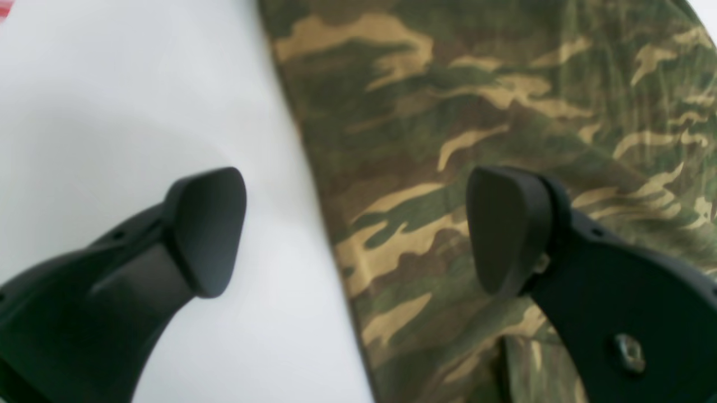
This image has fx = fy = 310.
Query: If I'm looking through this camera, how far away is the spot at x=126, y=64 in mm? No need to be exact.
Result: 109
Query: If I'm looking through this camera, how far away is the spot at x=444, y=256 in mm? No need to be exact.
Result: 166
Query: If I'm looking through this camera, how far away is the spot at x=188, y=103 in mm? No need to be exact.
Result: 116
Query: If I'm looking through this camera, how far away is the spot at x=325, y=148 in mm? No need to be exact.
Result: 144
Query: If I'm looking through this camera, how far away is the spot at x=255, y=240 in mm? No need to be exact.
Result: 127
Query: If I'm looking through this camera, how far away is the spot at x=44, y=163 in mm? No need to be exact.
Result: 100
